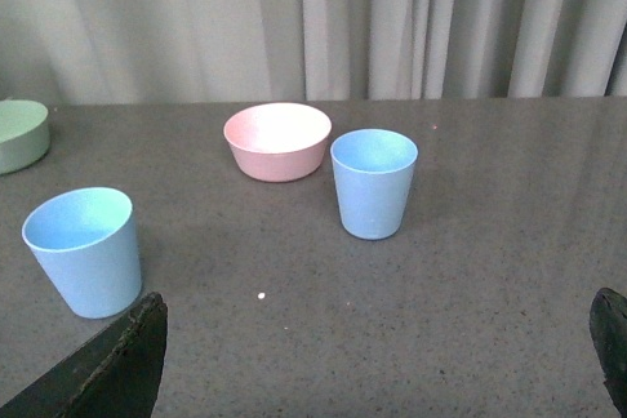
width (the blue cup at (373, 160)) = 0.06 m
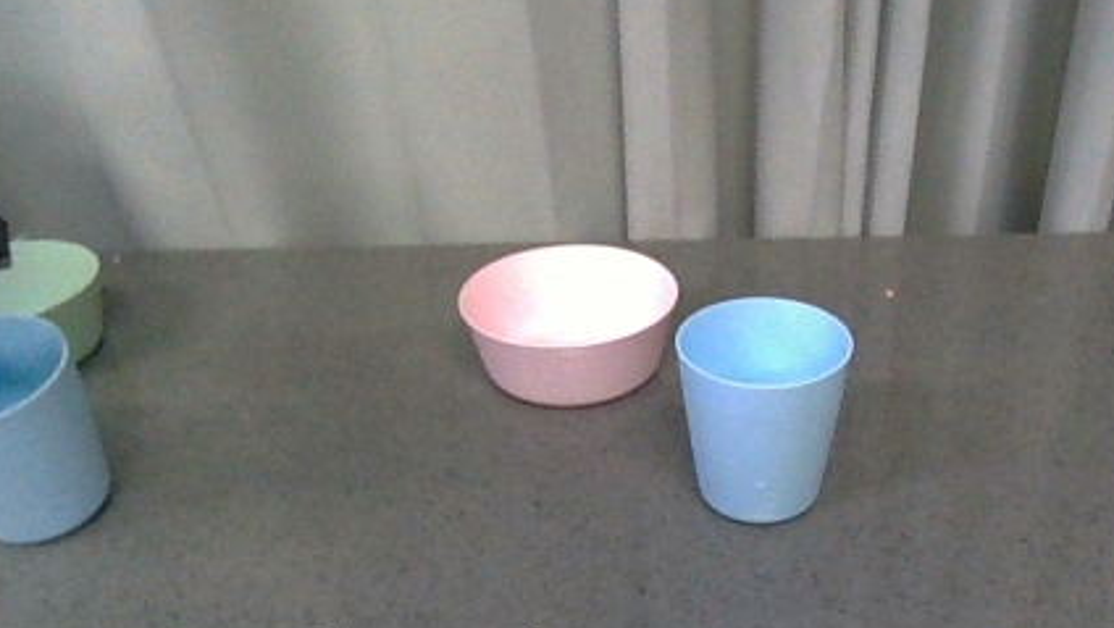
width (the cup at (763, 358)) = 0.06 m
